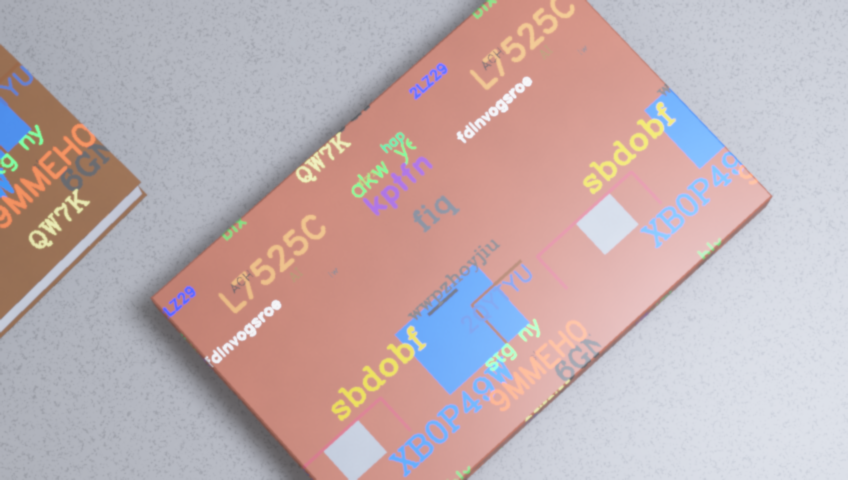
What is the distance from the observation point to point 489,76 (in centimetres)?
125.6

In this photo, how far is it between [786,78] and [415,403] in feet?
0.749

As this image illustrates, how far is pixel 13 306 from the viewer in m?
1.233

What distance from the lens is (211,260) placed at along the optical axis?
1240 mm

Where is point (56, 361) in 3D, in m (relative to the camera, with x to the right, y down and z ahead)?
(-0.164, 0.054, 1.258)

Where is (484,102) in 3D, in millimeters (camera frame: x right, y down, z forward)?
(27, -61, 1253)

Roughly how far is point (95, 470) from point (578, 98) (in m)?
0.271

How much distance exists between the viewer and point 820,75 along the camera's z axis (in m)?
1.282

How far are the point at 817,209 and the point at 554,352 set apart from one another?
14.1 centimetres

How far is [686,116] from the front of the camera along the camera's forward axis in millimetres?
1252

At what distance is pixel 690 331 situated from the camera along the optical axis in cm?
126.0

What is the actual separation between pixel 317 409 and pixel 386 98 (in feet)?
0.467

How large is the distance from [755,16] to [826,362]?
0.531ft

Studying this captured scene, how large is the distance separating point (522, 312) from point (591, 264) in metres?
0.037

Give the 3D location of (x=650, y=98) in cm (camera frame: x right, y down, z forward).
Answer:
(10.1, -6.3, 125.4)

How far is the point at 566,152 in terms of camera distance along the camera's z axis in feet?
4.098

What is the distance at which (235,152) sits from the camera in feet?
4.185

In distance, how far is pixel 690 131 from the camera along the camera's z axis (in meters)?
1.251
